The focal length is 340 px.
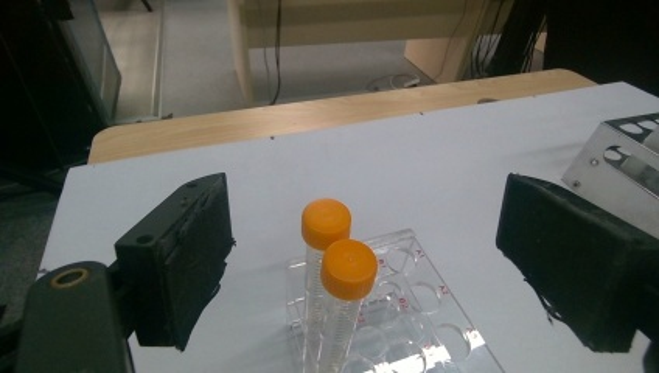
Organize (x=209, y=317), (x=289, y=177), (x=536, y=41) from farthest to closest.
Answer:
(x=536, y=41) > (x=289, y=177) > (x=209, y=317)

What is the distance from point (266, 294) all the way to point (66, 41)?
1244 millimetres

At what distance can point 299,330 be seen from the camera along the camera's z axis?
22.4 cm

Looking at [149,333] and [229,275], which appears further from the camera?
[229,275]

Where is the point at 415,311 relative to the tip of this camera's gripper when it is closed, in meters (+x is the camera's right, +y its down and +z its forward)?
(0.033, 0.060, 0.056)

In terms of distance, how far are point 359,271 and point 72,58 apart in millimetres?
1358

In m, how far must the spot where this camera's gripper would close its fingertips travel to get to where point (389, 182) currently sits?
0.234

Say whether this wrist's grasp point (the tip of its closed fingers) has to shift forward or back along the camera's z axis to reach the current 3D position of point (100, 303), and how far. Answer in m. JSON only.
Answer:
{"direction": "back", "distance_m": 0.059}

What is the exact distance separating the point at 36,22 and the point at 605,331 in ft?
4.533

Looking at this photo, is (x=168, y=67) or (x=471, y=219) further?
(x=168, y=67)

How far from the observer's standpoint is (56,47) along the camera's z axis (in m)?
1.040

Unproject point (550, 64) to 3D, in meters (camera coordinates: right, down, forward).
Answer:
(0.900, -0.496, 1.358)

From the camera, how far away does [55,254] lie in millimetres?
256

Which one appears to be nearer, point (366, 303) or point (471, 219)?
point (366, 303)

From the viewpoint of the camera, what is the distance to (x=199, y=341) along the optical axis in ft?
0.708

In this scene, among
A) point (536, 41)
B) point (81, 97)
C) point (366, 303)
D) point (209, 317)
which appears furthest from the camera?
point (536, 41)

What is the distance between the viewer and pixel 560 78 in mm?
605

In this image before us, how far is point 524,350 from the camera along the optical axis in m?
0.224

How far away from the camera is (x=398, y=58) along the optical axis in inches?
91.21

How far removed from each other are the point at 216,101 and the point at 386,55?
1.242 metres

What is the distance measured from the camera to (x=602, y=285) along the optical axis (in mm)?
67

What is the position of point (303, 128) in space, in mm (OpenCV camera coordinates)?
(-33, -76, 438)

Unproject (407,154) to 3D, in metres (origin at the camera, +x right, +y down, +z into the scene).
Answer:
(0.088, -0.036, 0.377)

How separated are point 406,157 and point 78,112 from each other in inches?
50.56

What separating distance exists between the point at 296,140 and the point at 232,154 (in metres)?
0.072

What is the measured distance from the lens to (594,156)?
1.059 ft

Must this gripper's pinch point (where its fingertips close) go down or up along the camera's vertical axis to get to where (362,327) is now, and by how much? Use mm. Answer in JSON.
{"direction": "down", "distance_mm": 64}
